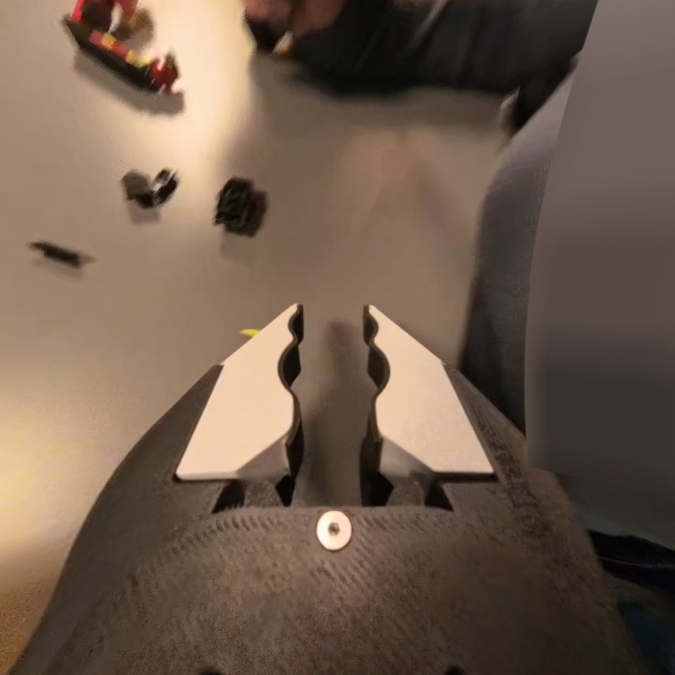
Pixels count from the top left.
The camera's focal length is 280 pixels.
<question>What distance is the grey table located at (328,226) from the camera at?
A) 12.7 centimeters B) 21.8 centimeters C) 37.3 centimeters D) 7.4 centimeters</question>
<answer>B) 21.8 centimeters</answer>
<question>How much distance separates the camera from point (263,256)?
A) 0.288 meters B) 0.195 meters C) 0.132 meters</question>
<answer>B) 0.195 meters</answer>
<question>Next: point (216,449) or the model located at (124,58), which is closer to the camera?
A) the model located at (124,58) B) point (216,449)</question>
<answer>B) point (216,449)</answer>
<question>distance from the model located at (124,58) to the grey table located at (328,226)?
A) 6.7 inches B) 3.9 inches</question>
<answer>A) 6.7 inches</answer>
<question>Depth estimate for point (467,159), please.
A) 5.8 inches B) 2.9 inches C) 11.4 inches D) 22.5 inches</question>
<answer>C) 11.4 inches</answer>
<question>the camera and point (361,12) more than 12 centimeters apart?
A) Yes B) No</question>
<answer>A) Yes</answer>
